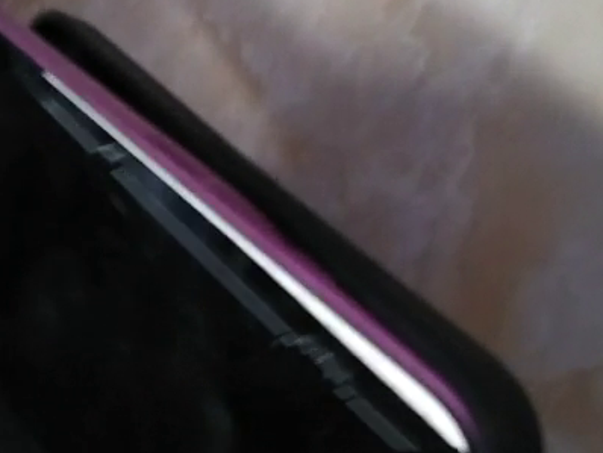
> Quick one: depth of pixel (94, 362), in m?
0.110m
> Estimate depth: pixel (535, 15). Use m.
0.172m
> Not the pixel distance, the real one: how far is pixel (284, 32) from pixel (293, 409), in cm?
16.2cm
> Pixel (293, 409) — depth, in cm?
8.6cm
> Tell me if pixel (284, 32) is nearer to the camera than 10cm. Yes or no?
no
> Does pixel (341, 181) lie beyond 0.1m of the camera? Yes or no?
yes
